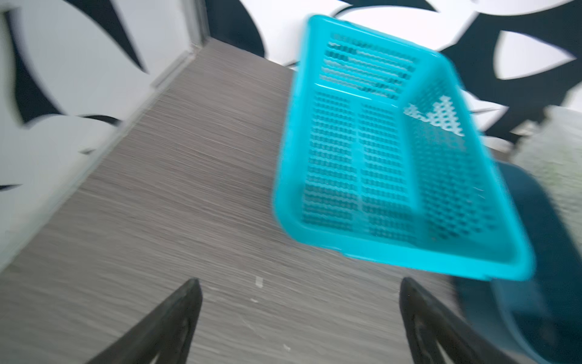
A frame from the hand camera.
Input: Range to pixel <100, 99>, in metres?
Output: 0.298
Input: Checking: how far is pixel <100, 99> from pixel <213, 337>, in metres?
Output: 0.342
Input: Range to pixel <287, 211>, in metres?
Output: 0.173
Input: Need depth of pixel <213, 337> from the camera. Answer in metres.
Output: 0.205
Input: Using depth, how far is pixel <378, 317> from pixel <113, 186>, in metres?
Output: 0.363
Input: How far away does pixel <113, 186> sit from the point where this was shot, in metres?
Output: 0.257
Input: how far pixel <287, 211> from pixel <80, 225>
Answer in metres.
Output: 0.244
